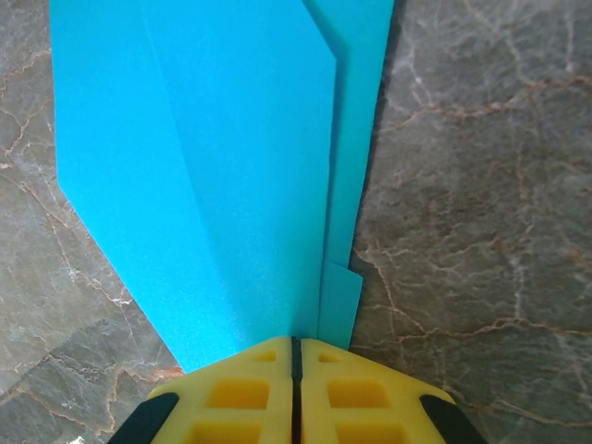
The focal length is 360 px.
[request] So how far is the spot at pixel [261, 314] from the spot at pixel [224, 63]?
[a] 9.8 cm
[b] 2.4 cm
[c] 6.1 cm
[d] 3.8 cm
[reply] [c]
[request] So how far is the spot at pixel [206, 247] from the spot at pixel [150, 154]?
[a] 4.5 cm
[b] 2.9 cm
[c] 1.9 cm
[d] 1.2 cm
[reply] [b]
[request] So how far is the spot at pixel [524, 431] from the spot at pixel [270, 200]?
[a] 7.0 cm
[b] 3.2 cm
[c] 15.3 cm
[reply] [a]
[request] Is the spot at pixel [270, 200] less than 20 cm away from where the picture was taken?
[a] No
[b] Yes
[reply] [b]
[request] How far off is the spot at pixel [524, 431] from whoever took this picture?
[a] 7.1 cm
[b] 4.6 cm
[reply] [a]
[request] Depth of the spot at pixel [261, 314] from the viewer?
[a] 14.5 cm
[b] 9.4 cm
[reply] [b]
[request] Quick one: depth of the spot at pixel [140, 131]?
[a] 40.3 cm
[b] 82.6 cm
[c] 19.7 cm
[d] 9.6 cm
[reply] [d]
